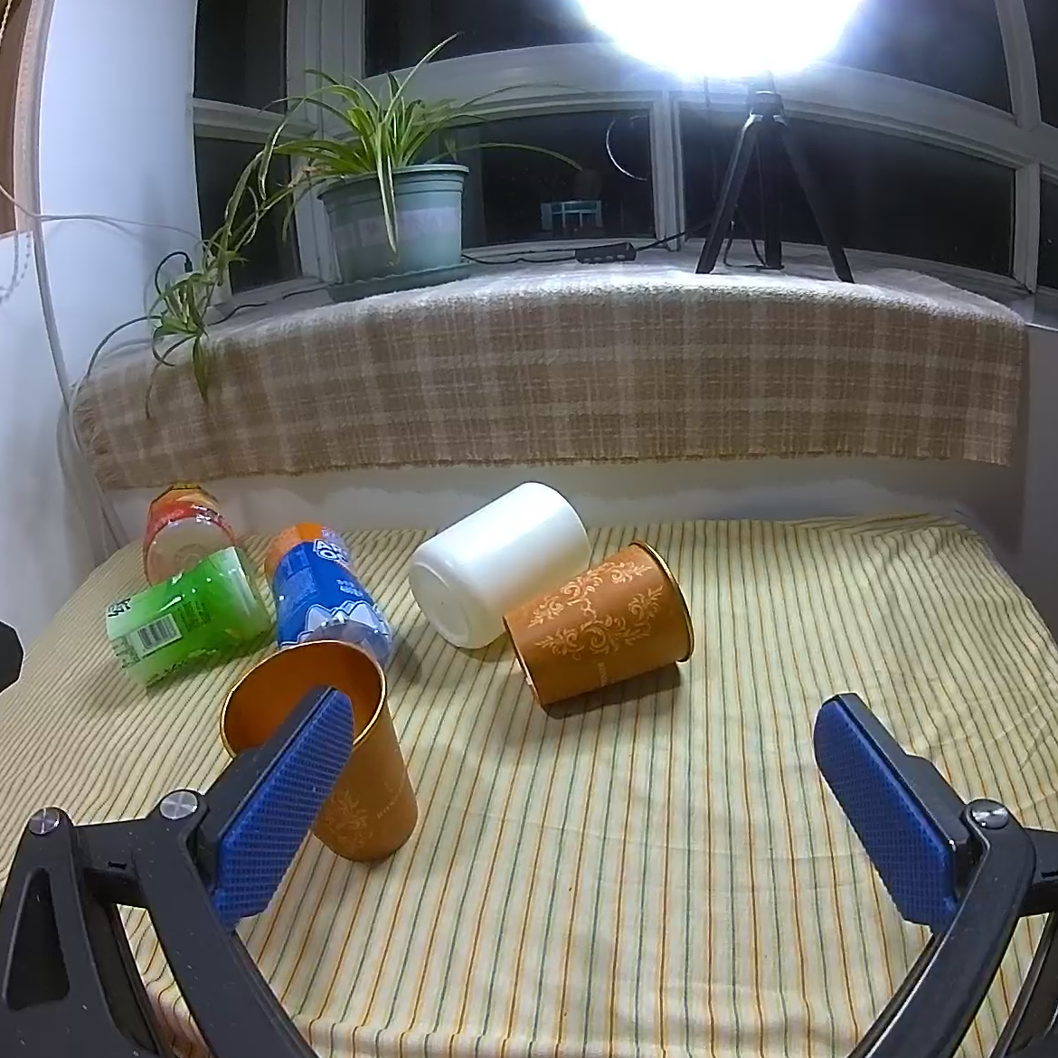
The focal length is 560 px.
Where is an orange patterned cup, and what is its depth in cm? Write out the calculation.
Location: (618, 623)
Endpoints: (520, 661), (681, 593)
Apparent size = √((681 - 520)² + (661 - 593)²) = 175 px
True size ≈ 9.0 cm
Depth = focal length · true size / apparent size = 560 · 9.0 / 175 = 28.8 cm
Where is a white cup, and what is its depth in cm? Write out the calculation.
Location: (522, 545)
Endpoints: (426, 616), (570, 505)
Apparent size = √((570 - 426)² + (616 - 505)²) = 182 px
True size ≈ 11.4 cm
Depth = focal length · true size / apparent size = 560 · 11.4 / 182 = 35.1 cm
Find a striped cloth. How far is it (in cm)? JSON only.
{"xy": [637, 884], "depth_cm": 20.2}
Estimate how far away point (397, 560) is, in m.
0.434
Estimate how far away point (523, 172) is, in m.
1.024
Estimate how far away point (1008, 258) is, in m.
0.988
